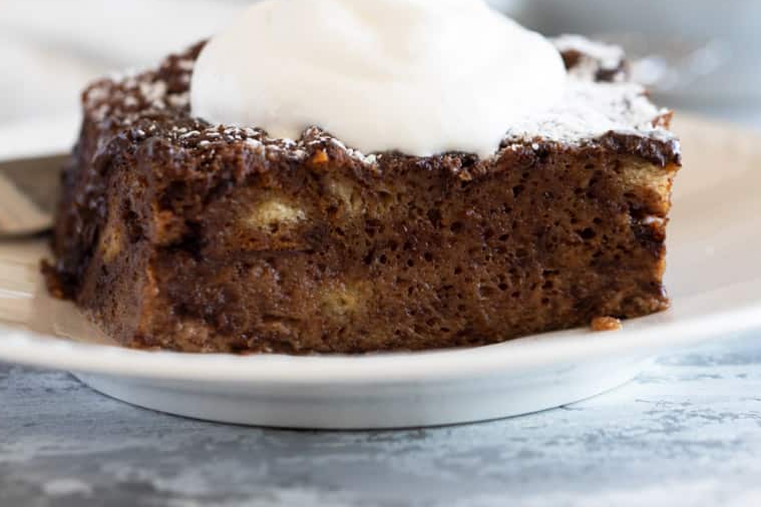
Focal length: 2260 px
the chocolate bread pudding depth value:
36.4 cm
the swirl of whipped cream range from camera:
36.7 cm
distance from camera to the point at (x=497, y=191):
36.6 cm
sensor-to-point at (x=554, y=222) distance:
36.9 cm
